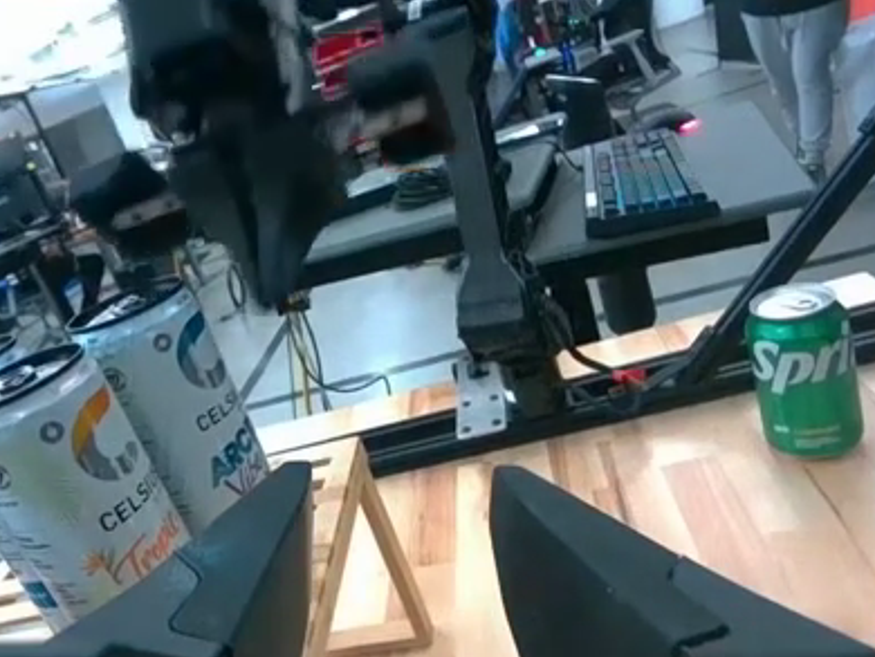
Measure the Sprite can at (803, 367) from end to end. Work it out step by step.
Physical size: about 13.0 cm
Opposite edges: (791, 284), (817, 455)
Size in the image = sqrt((817 - 791)^2 + (455 - 284)^2) = 173 px
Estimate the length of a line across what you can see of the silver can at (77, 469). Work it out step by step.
Physical size: about 5.2 cm
Opposite edges: (5, 515), (133, 435)
Size in the image = sqrt((133 - 5)^2 + (515 - 435)^2) = 151 px
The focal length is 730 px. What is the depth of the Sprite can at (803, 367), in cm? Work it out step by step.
Distance = focal length * physical size / size in the image = 730 * 13.0 / 173 = 54.9 cm
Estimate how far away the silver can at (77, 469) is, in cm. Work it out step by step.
Distance = focal length * physical size / size in the image = 730 * 5.2 / 151 = 25.1 cm
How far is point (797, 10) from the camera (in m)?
2.93
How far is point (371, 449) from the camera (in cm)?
77.8
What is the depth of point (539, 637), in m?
0.09
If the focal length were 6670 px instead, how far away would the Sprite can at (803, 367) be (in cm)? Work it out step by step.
Distance = focal length * physical size / size in the image = 6670 * 13.0 / 173 = 501.2 cm
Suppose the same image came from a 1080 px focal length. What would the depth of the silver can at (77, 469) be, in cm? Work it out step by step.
Distance = focal length * physical size / size in the image = 1080 * 5.2 / 151 = 37.2 cm
